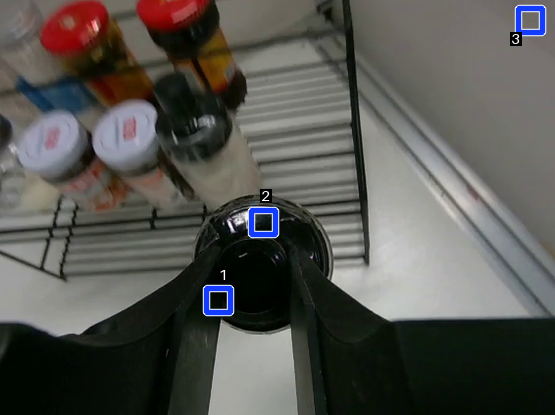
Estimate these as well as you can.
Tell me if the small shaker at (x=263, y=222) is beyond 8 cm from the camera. yes
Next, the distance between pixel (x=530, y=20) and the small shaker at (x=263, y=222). 34.4 cm
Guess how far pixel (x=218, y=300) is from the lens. 12.9 cm
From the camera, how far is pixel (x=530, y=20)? 34.3 cm
